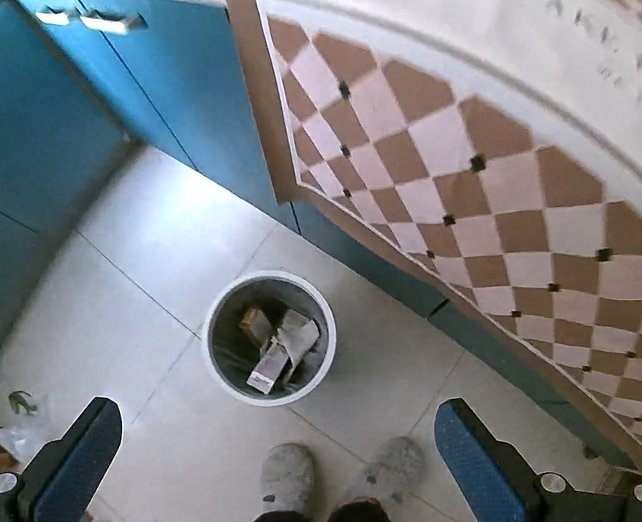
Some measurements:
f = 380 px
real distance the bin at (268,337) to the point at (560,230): 65.8 centimeters
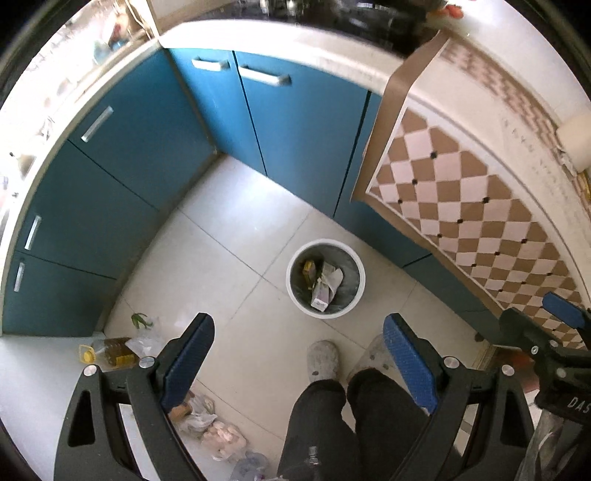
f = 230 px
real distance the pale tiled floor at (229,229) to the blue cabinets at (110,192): 58.3 centimeters
